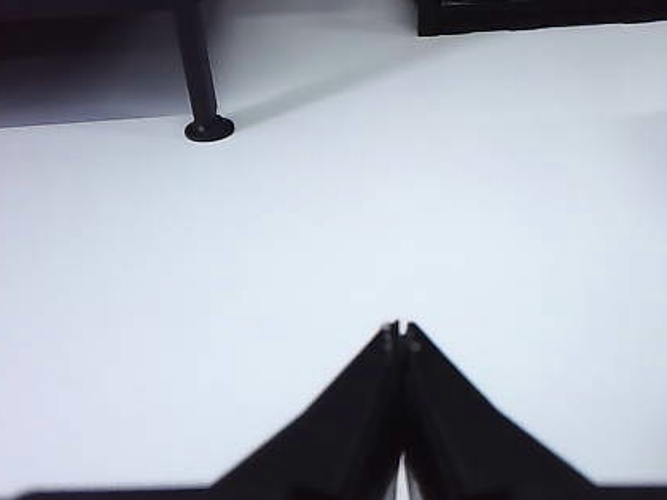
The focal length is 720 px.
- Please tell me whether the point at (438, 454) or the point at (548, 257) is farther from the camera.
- The point at (548, 257), it's more distant.
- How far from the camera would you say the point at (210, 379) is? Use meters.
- I'd say 0.274 metres.
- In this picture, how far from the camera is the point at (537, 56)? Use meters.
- The camera is 0.495 metres from the point at (537, 56).
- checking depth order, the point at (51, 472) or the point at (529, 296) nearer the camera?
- The point at (51, 472) is in front.
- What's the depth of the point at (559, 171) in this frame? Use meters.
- It's about 0.371 metres away.
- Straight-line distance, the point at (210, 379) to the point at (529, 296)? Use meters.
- They're about 0.130 metres apart.
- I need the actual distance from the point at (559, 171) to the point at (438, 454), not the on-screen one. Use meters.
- That's roughly 0.310 metres.
